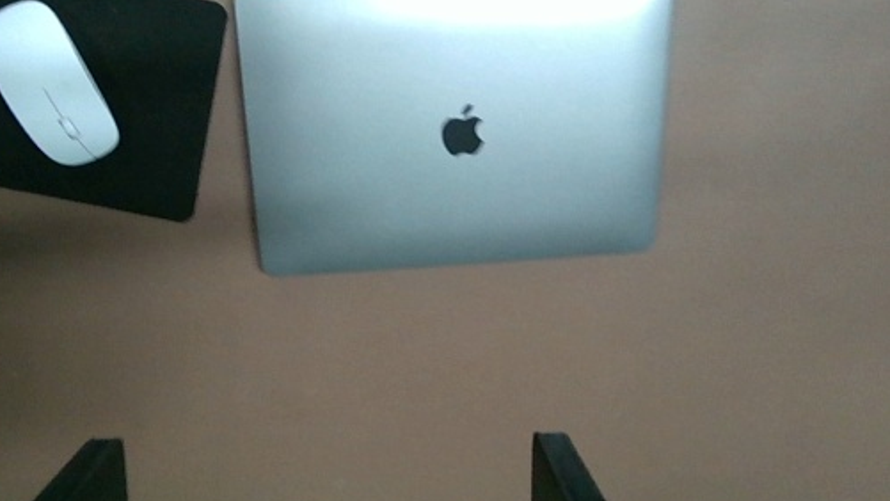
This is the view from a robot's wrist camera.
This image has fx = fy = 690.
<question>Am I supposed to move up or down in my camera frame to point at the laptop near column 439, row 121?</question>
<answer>Up.</answer>
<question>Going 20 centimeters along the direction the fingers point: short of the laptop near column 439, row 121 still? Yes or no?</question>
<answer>Yes.</answer>
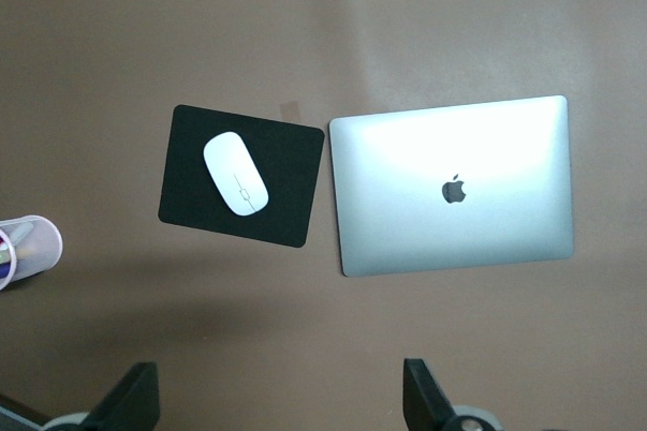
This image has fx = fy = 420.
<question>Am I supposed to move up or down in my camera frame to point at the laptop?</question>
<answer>Up.</answer>
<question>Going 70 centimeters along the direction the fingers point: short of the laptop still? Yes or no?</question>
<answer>No.</answer>
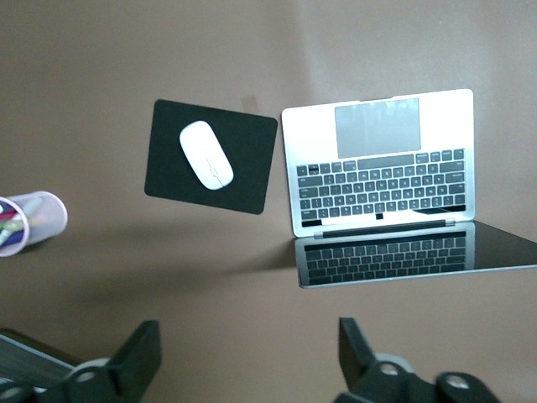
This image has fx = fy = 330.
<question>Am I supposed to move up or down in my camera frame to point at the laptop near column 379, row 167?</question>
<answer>Up.</answer>
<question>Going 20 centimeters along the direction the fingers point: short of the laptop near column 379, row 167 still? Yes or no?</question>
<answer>Yes.</answer>
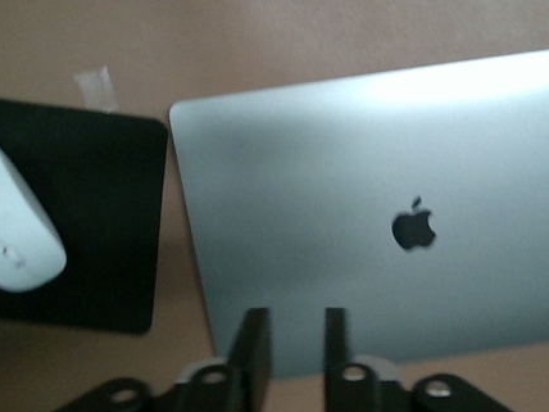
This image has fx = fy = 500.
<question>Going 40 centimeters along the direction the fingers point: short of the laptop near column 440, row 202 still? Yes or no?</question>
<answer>No.</answer>
